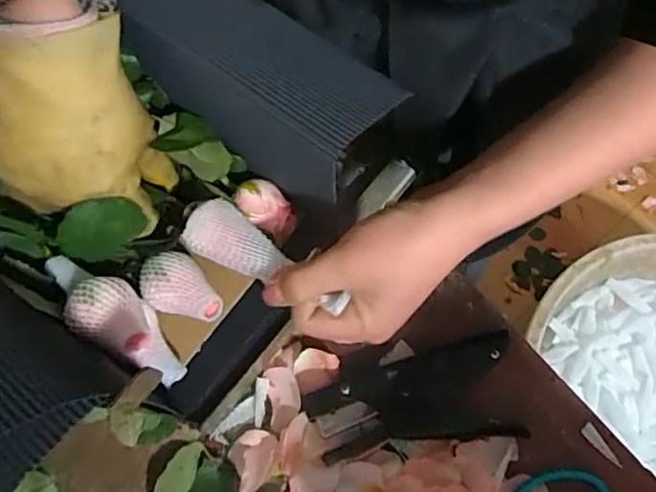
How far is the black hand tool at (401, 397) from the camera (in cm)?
40.2
